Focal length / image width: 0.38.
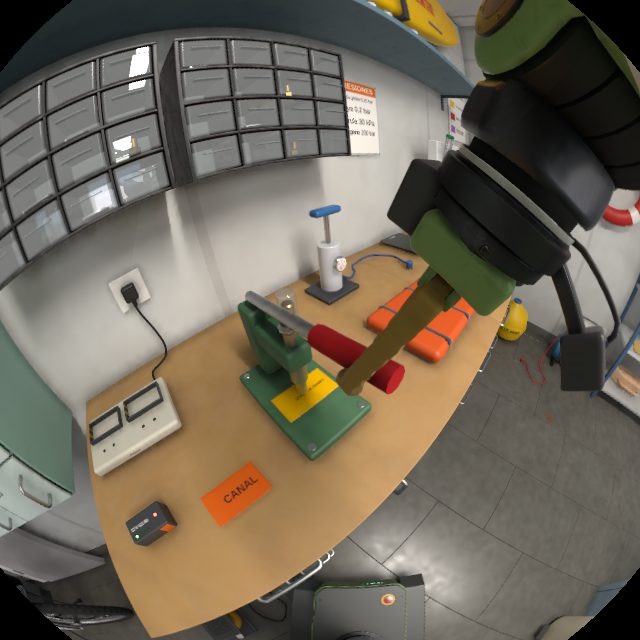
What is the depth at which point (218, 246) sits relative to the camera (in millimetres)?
568

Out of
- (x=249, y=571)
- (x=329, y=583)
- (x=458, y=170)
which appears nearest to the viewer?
(x=458, y=170)

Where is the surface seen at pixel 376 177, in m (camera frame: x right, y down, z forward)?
(0.224, -0.566, 0.837)

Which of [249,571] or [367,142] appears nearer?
[249,571]

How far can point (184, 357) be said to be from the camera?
54.7cm

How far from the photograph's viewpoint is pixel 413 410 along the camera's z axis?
0.388m

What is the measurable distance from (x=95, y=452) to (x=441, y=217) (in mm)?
629

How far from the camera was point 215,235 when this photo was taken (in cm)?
54.9

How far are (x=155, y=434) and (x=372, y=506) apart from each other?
15.38 inches

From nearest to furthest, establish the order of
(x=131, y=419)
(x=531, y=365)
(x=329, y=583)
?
(x=131, y=419) < (x=329, y=583) < (x=531, y=365)

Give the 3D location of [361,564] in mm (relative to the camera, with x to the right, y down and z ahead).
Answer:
(180, 1062, 666)

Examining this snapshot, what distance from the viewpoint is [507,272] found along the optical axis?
0.227ft

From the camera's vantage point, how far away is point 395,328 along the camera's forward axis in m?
0.127

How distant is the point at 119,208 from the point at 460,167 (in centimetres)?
43.2

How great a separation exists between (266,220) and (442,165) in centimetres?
62.6

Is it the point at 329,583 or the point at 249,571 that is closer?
the point at 249,571

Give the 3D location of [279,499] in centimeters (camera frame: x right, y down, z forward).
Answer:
(-6.0, 26.4, 28.8)

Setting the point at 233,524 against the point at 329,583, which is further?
the point at 329,583

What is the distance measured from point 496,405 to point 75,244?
6.507 ft

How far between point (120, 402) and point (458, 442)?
1471 mm

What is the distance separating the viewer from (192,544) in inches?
8.52

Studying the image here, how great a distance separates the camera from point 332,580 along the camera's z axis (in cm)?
61.3

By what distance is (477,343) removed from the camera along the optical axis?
0.490m
